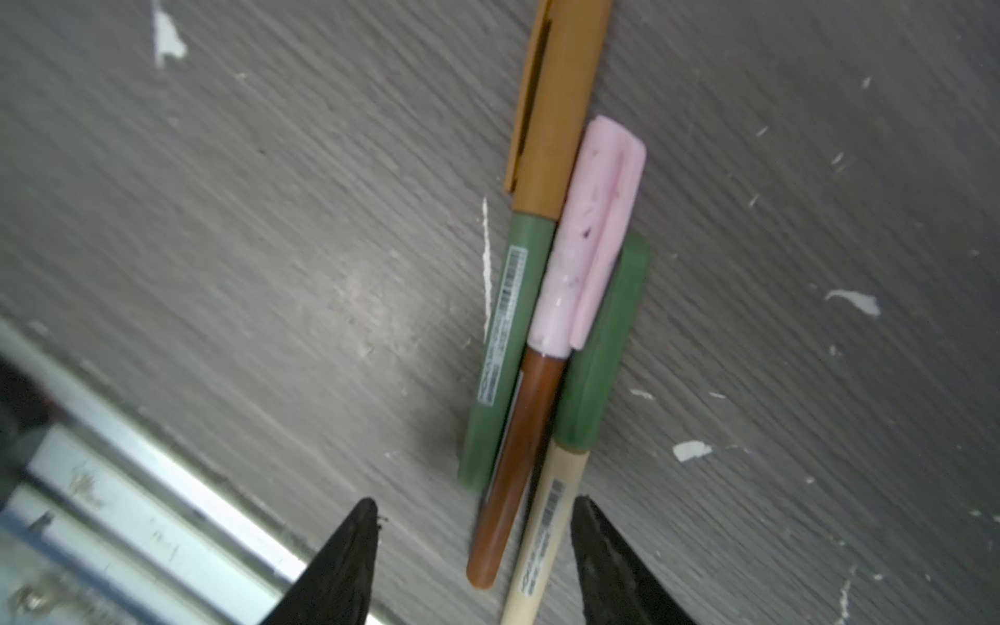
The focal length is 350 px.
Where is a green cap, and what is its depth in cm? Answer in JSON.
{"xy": [591, 374], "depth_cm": 9.5}
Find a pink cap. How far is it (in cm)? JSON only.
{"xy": [612, 152], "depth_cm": 8.3}
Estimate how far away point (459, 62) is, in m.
0.09
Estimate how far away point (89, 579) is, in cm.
13.1
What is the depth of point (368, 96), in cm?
9.6
